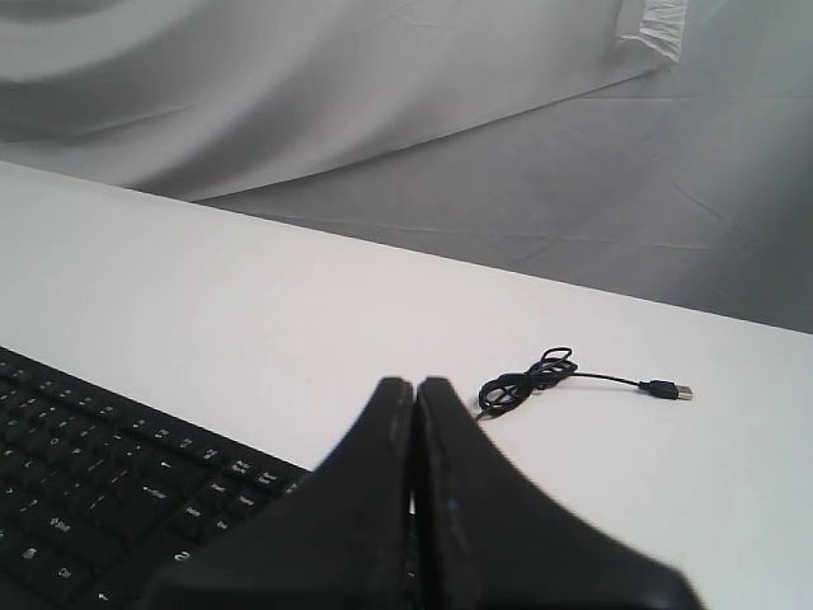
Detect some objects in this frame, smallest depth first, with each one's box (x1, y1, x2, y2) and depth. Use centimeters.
black keyboard: [0, 348, 306, 610]; 34.6 cm
black USB cable: [475, 347, 694, 421]; 44.9 cm
gray fabric sheet: [202, 0, 813, 332]; 84.3 cm
gray fabric sheet: [0, 0, 687, 200]; 105.7 cm

